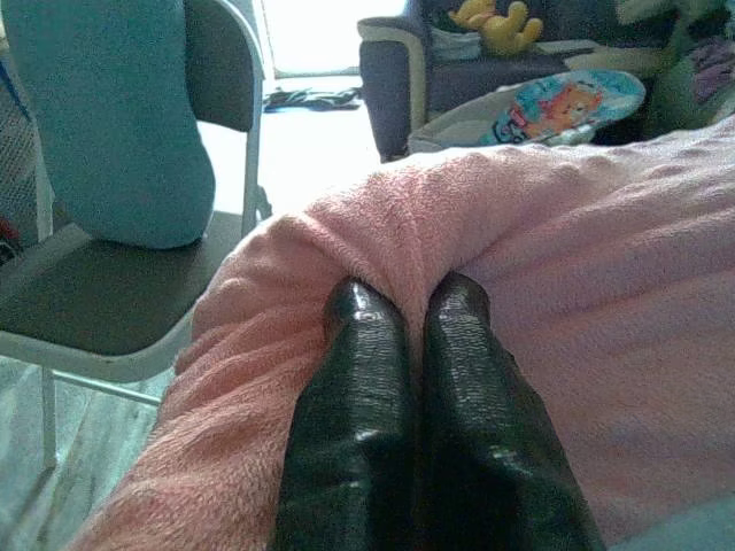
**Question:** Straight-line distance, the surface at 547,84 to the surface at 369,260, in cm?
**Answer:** 146.0

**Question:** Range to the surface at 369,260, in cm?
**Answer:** 9.3

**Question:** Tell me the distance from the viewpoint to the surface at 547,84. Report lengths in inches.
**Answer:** 53.0

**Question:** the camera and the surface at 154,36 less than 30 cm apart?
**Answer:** no

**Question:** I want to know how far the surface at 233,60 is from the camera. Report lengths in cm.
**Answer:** 63.1

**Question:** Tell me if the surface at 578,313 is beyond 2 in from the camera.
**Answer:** yes

